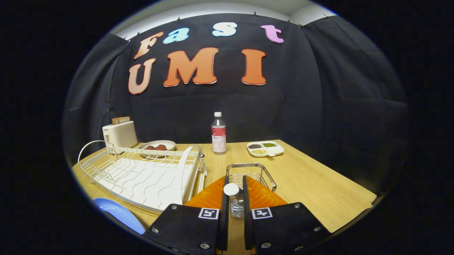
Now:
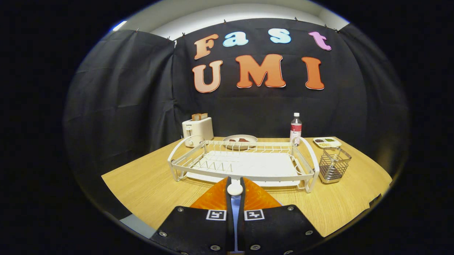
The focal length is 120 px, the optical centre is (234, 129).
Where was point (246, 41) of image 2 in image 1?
[186, 36]
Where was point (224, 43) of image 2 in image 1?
[165, 40]
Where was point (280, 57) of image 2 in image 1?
[215, 50]
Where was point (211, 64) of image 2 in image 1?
[145, 63]
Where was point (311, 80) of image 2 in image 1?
[249, 74]
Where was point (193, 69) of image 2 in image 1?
[130, 69]
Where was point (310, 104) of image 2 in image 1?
[248, 102]
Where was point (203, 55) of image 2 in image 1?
[141, 54]
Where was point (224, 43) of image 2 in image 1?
[164, 40]
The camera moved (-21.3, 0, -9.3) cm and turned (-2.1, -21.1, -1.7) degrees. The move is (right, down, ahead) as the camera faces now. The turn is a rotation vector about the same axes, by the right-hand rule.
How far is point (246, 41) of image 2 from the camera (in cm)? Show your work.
In image 1: (186, 36)
Lens distortion: too large to triangulate
Estimated depth ≈ 71.6 cm
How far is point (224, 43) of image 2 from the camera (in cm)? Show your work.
In image 1: (164, 40)
Lens distortion: too large to triangulate
Estimated depth ≈ 77.0 cm
